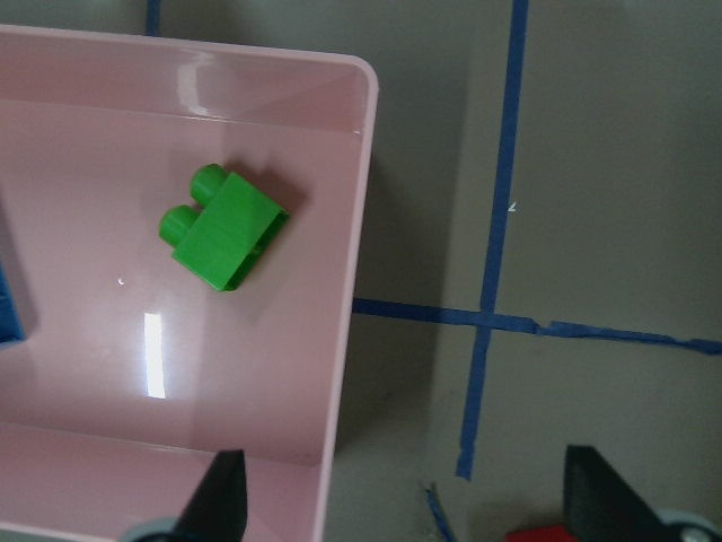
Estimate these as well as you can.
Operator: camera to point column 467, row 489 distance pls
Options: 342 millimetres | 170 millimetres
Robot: 342 millimetres
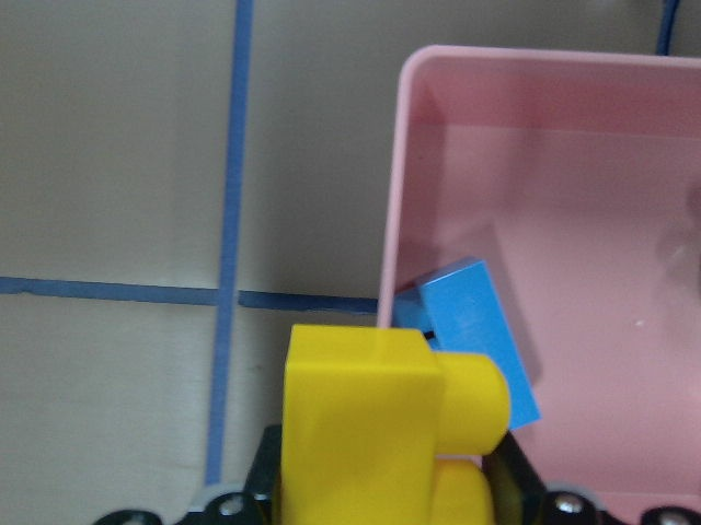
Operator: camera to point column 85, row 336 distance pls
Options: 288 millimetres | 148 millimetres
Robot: 288 millimetres
